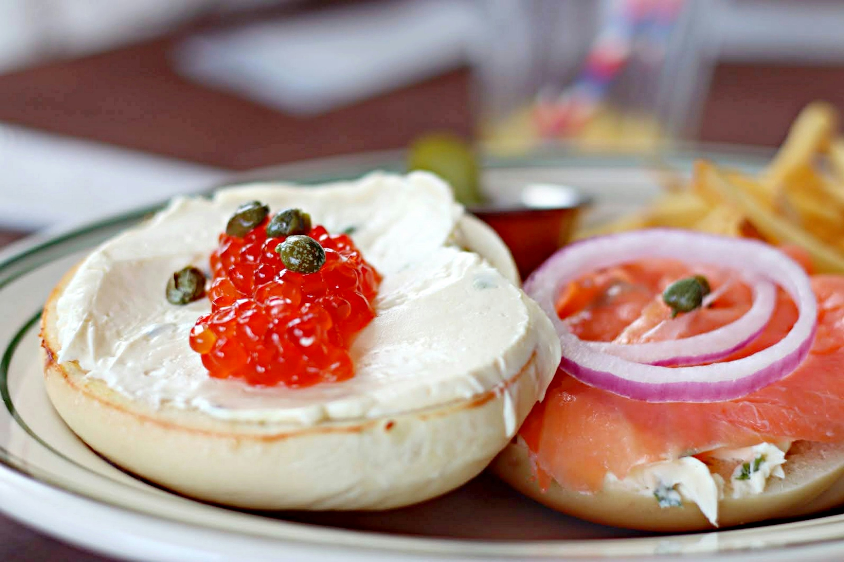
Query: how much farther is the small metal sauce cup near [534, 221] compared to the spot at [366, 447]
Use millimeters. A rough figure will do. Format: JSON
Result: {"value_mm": 124}
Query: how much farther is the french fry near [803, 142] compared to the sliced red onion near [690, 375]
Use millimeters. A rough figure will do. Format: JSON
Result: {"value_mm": 134}
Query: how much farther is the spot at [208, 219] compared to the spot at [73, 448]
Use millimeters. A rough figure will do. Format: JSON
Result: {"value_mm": 55}
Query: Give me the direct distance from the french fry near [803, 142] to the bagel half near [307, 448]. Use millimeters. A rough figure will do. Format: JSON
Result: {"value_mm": 226}
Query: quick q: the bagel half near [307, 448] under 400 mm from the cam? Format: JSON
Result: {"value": true}
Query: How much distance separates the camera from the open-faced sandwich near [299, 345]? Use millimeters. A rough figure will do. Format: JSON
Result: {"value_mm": 248}
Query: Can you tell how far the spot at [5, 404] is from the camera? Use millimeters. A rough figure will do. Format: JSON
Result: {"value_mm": 270}
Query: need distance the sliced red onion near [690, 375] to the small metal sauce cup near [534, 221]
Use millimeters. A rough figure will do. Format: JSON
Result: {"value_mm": 104}
